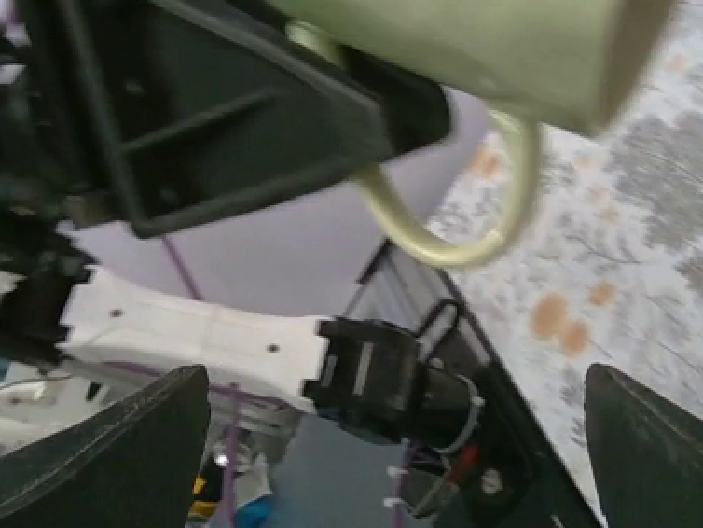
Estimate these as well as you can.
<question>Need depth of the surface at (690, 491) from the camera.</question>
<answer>3.5in</answer>
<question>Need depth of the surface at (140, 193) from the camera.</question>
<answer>7.8in</answer>
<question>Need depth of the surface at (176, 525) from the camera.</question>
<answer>5.1in</answer>
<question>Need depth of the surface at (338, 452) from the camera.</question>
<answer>30.9in</answer>
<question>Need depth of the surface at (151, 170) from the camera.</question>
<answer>7.8in</answer>
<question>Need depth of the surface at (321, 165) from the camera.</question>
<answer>6.7in</answer>
